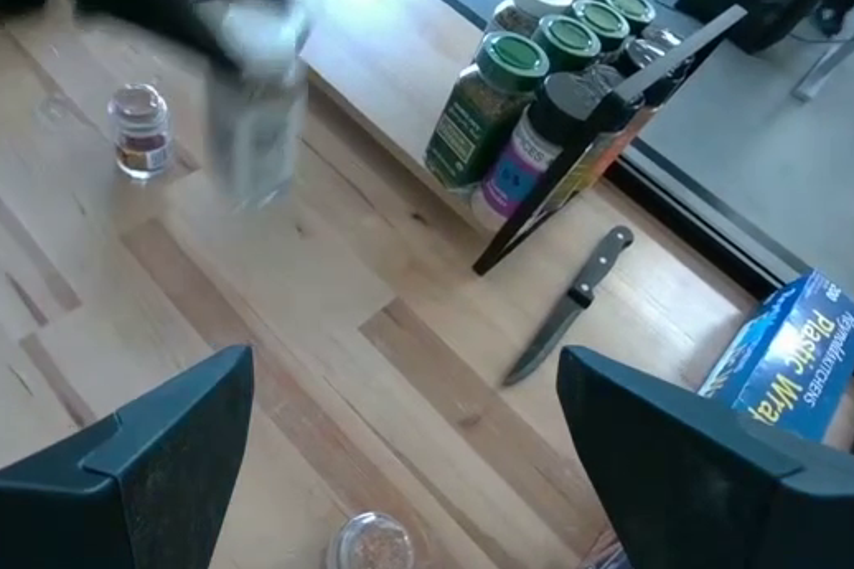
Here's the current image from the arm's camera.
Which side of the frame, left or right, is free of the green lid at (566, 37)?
left
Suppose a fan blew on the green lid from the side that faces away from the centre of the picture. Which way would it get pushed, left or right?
left
